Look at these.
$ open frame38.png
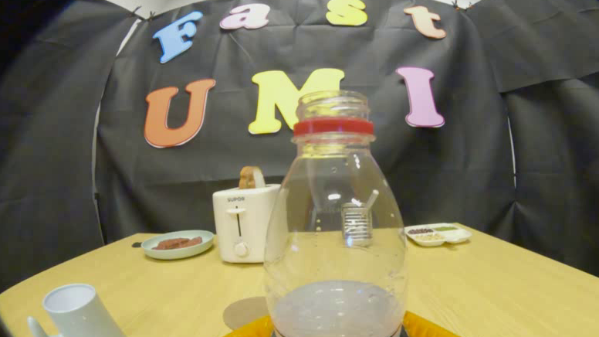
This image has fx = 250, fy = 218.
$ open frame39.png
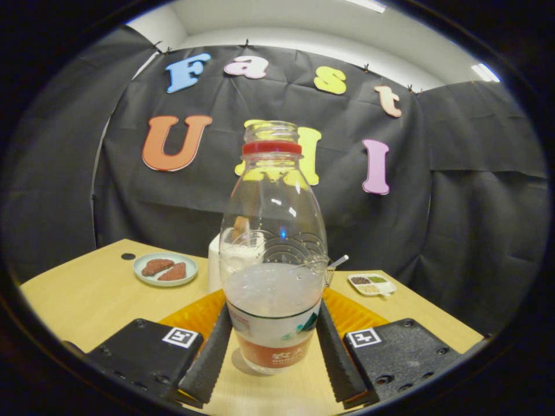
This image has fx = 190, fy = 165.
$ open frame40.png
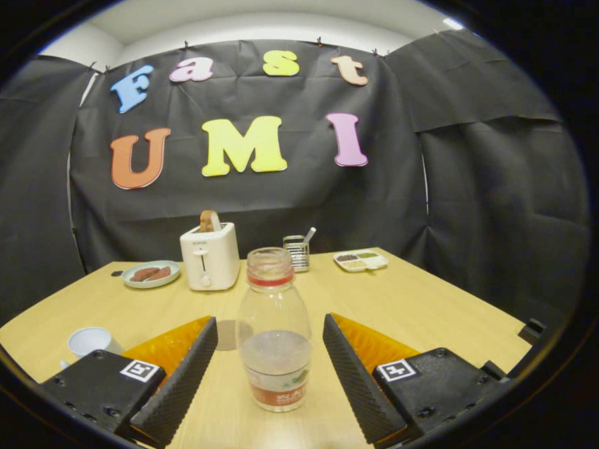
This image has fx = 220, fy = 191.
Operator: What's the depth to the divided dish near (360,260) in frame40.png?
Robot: approximately 66.1 cm
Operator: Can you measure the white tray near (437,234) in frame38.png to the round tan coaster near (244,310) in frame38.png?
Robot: approximately 48.2 cm
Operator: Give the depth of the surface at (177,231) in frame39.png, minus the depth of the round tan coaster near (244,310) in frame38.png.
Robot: 42.3 cm
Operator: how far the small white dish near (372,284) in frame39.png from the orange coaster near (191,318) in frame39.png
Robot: approximately 60.7 cm
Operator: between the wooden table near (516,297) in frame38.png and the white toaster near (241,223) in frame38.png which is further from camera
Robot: the white toaster
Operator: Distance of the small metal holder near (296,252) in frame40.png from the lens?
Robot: approximately 60.7 cm
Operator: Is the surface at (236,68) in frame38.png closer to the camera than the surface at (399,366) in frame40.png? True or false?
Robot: false
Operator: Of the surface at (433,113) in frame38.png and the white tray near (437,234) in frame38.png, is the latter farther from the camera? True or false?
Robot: false
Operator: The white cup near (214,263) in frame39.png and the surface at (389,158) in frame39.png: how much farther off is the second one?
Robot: approximately 43.6 cm
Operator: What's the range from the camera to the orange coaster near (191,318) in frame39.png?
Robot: approximately 8.3 cm
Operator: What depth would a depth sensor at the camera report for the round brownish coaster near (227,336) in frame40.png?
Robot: approximately 30.0 cm
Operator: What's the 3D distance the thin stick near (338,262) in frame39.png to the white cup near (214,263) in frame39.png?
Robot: approximately 30.1 cm
